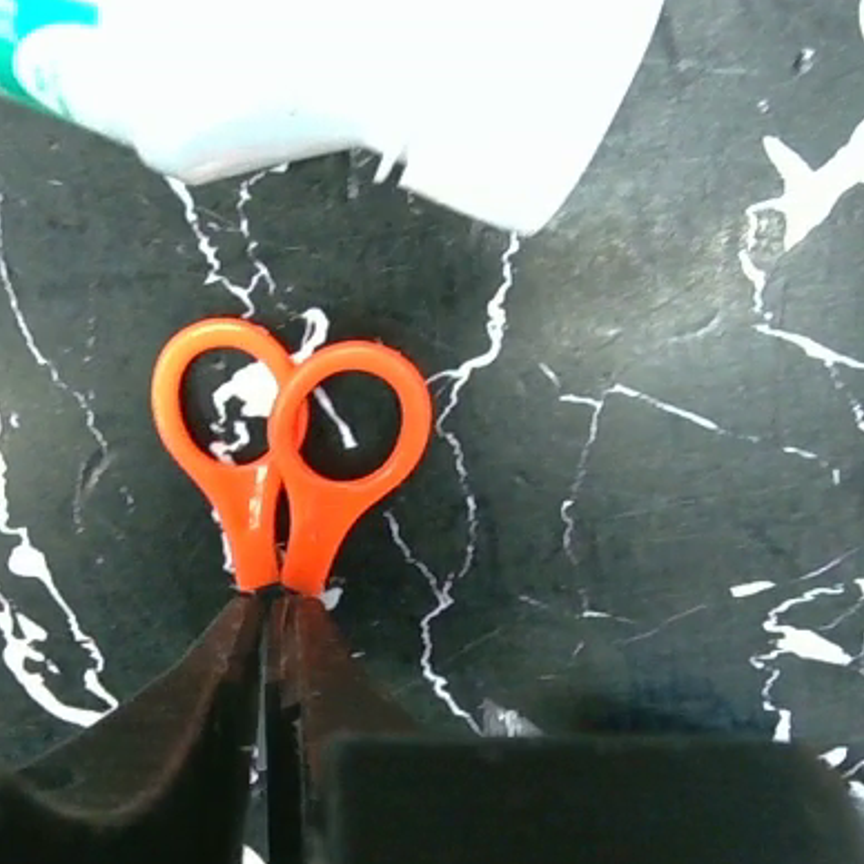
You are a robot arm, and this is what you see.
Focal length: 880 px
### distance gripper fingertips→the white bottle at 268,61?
About 3.6in

